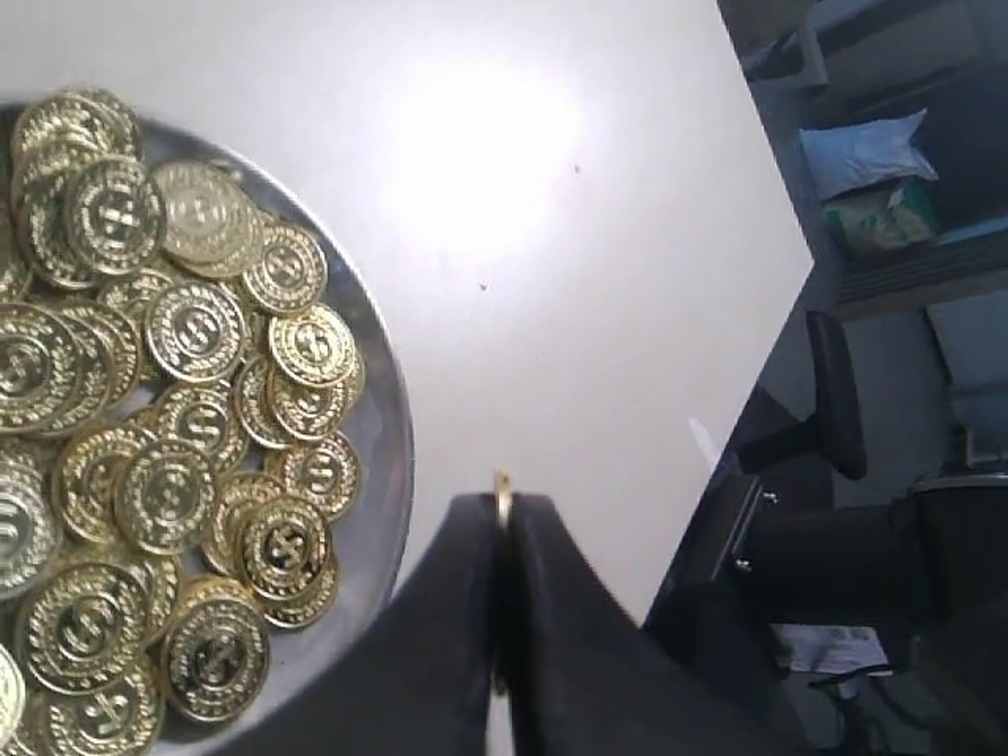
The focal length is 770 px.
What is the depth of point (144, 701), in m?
0.214
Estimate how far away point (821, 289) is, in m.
2.782
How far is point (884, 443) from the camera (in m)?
2.754
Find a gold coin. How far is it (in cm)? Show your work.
Position in the image: (166, 489)
Edge pixels: (150, 552), (179, 441)
Span in the image = √((179 - 150)² + (552 - 441)²) = 115 px
True span ≈ 3.2 cm
Depth = focal length × true span / span in the image = 770 × 3.2 / 115 = 21.4 cm
